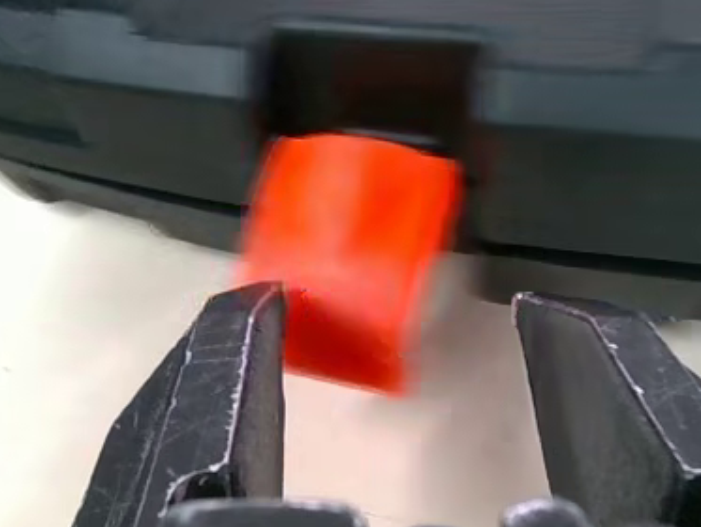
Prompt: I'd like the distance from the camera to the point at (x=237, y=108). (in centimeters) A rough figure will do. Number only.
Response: 12

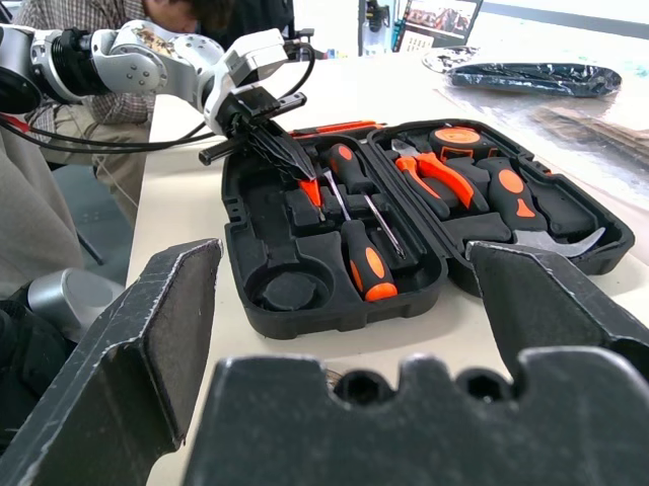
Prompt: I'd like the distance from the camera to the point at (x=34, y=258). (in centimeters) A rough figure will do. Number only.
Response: 74

